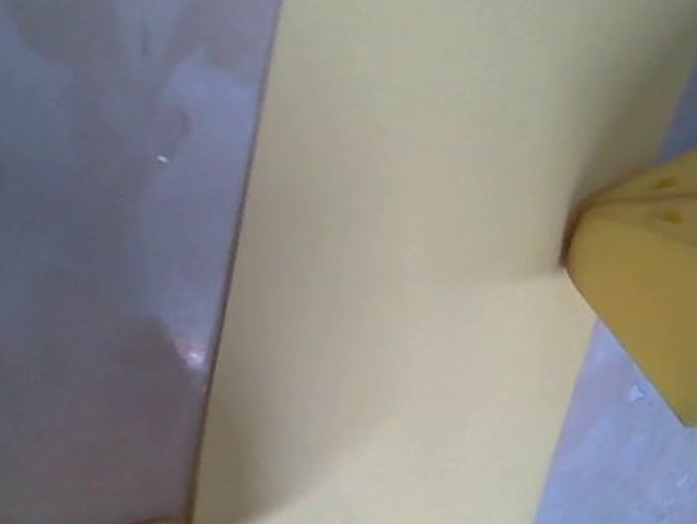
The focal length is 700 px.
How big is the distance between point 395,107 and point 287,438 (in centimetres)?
4.8

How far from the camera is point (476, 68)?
103 millimetres

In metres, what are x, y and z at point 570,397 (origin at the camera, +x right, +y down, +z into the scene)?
(0.049, 0.031, 0.162)

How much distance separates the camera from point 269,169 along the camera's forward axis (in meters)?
0.082

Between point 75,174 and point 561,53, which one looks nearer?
point 75,174

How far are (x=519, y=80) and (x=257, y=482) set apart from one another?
0.234 feet

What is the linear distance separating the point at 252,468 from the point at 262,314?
0.024m

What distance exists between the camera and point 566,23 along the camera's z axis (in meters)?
0.116

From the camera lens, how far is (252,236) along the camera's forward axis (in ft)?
0.274

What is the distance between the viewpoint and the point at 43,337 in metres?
0.068

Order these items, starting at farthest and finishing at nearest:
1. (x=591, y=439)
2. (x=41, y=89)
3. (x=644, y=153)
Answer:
(x=591, y=439), (x=644, y=153), (x=41, y=89)

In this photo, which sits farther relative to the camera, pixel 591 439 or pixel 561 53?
pixel 591 439

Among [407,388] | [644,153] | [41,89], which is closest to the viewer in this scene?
[41,89]

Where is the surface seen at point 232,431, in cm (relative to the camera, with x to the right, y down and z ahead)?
(-1.5, 2.3, 9.1)

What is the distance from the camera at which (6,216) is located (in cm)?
6.2

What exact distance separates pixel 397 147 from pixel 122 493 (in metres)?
0.057

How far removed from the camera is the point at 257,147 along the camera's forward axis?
8.0cm

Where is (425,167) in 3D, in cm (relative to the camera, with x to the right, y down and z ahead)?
(1.1, -1.3, 10.2)

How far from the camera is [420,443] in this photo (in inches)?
4.89

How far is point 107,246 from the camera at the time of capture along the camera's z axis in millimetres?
70

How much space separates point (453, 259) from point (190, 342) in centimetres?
4.9

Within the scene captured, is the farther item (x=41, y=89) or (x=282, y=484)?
(x=282, y=484)
